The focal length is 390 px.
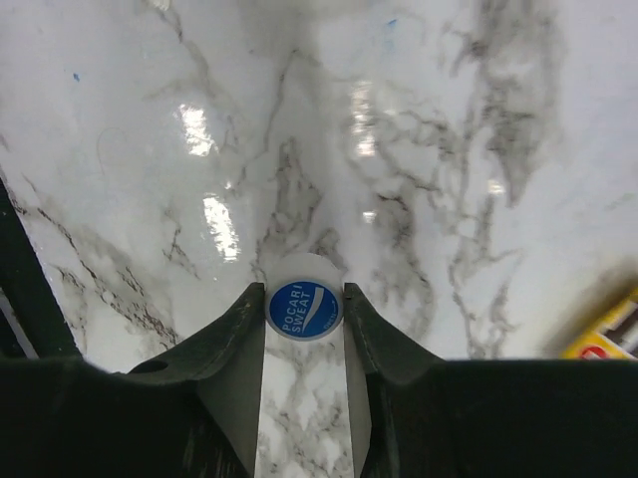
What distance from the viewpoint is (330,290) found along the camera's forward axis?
129 millimetres

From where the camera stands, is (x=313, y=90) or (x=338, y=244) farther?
(x=338, y=244)

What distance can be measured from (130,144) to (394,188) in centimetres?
10.6

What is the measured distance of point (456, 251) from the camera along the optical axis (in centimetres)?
17.7

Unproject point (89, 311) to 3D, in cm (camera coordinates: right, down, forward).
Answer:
(-10.7, 3.2, 17.9)

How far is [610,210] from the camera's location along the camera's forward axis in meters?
0.173

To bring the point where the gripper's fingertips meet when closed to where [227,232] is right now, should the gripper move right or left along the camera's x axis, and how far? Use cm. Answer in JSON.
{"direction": "left", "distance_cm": 3.4}

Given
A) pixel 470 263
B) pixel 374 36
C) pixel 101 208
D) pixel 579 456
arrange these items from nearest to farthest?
pixel 579 456, pixel 374 36, pixel 101 208, pixel 470 263

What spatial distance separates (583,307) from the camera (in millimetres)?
195

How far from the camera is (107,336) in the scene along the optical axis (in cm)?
18.5

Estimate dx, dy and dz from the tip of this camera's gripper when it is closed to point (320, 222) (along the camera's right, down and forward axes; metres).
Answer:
(0.006, -0.028, 0.019)

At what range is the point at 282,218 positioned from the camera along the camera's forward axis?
166mm

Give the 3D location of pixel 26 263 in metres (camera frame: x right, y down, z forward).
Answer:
(-0.129, 0.010, 0.169)

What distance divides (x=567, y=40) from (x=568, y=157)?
45mm

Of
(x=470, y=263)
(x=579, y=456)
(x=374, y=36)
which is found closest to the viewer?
(x=579, y=456)

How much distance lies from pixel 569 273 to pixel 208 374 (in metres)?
0.183

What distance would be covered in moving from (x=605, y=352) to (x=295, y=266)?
164 millimetres

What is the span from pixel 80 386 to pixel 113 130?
13.8 cm

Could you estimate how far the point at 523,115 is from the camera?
15.4 cm

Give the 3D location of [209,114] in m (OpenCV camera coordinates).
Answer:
(-0.042, -0.048, 0.147)

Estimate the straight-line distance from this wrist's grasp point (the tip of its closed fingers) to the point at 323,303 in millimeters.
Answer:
20

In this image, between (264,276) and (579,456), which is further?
(264,276)

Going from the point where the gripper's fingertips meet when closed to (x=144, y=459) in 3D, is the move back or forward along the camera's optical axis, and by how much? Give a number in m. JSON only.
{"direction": "back", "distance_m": 0.102}

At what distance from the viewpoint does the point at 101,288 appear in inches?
6.86

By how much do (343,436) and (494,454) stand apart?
216 mm

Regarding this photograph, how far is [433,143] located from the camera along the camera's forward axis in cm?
15.6

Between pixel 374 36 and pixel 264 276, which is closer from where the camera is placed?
pixel 374 36
